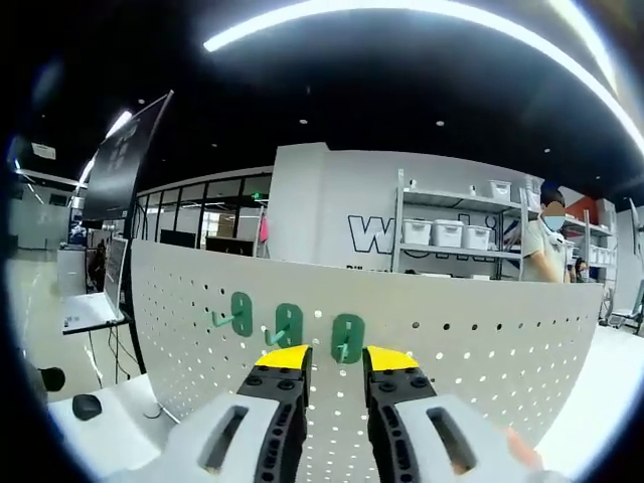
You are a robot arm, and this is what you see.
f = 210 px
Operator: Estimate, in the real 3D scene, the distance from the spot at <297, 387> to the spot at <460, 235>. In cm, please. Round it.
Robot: 218 centimetres.
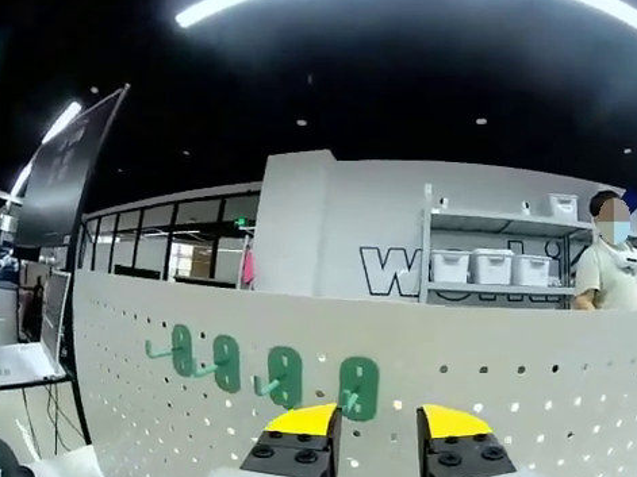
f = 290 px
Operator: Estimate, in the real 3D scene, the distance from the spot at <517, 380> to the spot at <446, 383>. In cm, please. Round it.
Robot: 5 centimetres.
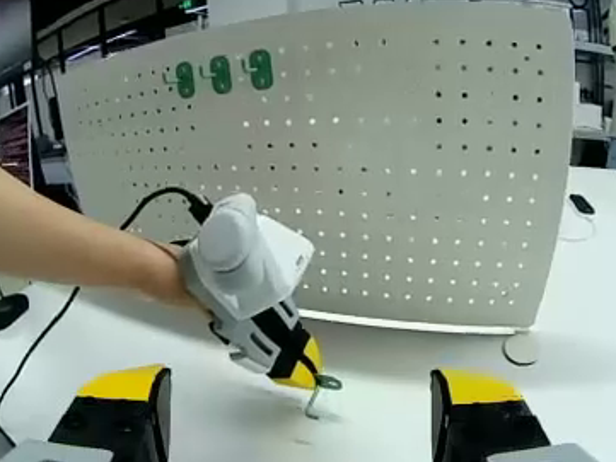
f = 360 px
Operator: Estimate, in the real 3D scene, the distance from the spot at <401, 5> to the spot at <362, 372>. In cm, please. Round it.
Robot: 38 centimetres.
